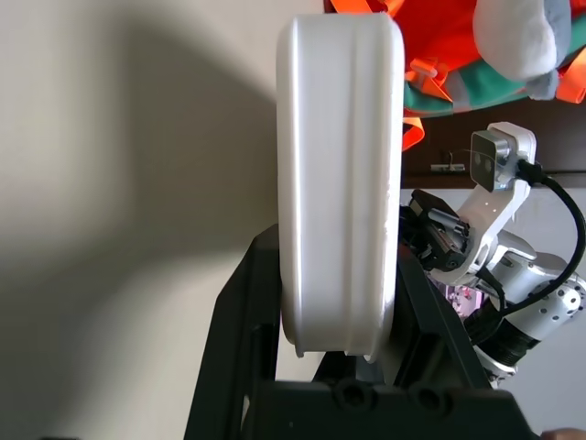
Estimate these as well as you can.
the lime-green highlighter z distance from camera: Lime-green highlighter not found
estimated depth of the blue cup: Can't see any blue cup
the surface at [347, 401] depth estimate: 6 centimetres
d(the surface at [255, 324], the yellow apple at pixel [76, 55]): Can't see any yellow apple
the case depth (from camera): 8 centimetres
